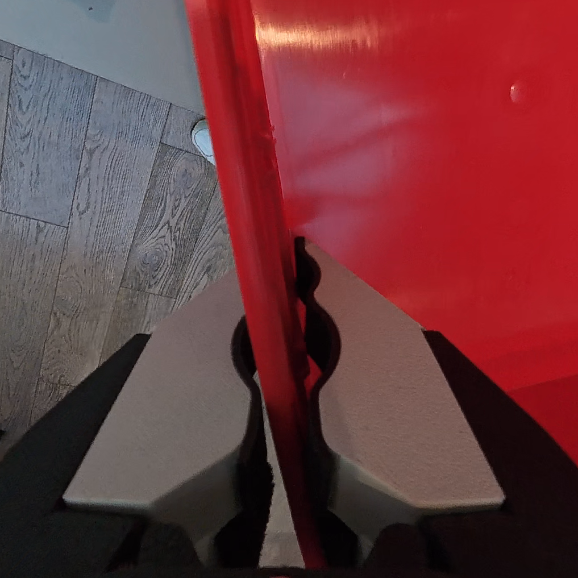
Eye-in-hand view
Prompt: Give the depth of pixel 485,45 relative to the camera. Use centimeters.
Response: 15.6 cm

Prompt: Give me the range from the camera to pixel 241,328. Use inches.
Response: 3.8 in

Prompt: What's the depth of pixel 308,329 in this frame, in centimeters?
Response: 10.7 cm

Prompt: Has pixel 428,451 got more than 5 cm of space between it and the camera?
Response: yes

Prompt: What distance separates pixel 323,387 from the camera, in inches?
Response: 3.2 in

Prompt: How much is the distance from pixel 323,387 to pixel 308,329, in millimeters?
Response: 26 mm

